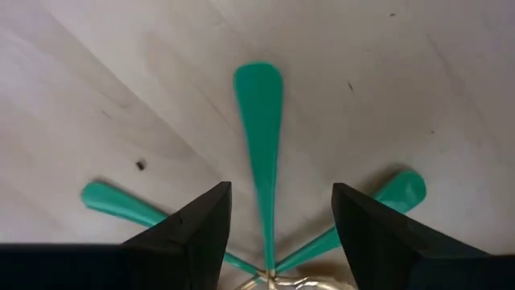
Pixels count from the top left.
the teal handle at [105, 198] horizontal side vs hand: Left.
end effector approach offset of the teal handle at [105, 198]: 2.0 centimetres.
